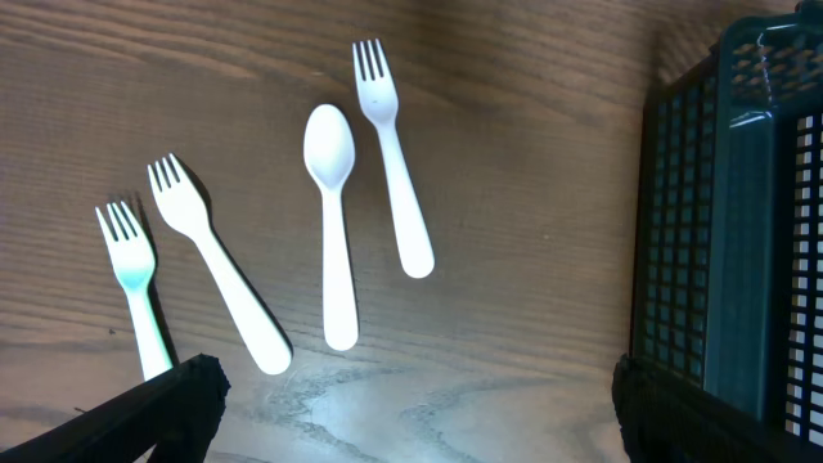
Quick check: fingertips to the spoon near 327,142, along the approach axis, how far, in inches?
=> 7.9in
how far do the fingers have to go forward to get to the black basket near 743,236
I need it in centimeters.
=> 19.8cm
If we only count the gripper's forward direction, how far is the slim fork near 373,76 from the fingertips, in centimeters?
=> 22.8cm
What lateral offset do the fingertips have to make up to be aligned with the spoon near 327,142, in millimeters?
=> 57mm to the left
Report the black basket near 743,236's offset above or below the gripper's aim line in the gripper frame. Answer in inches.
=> 2.5in down
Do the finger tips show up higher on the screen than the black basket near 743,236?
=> no
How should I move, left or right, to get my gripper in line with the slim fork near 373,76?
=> left
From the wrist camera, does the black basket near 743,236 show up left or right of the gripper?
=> right
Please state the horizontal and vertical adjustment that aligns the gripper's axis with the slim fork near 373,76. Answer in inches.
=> 1.1in to the left, 1.7in up
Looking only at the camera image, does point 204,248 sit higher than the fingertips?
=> yes
